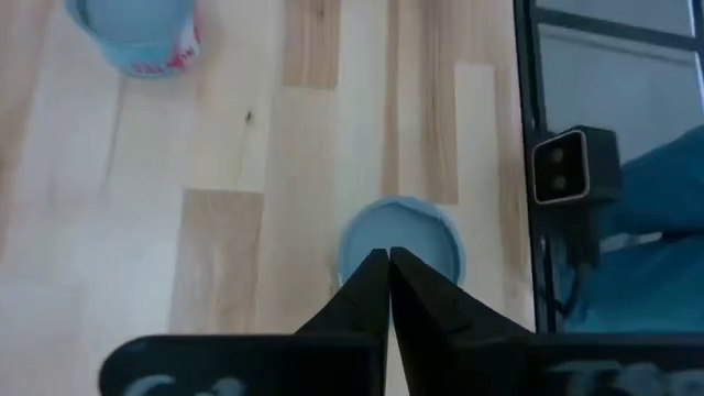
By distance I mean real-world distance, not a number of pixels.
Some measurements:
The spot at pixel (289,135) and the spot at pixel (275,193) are 3.9 cm apart.
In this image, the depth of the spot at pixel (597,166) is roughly 21.0 cm.
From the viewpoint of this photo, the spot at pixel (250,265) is 21.2 cm away.
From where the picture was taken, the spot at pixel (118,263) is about 19.8 cm away.
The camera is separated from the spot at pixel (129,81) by 21.8 cm.
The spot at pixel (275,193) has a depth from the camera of 22.2 cm.
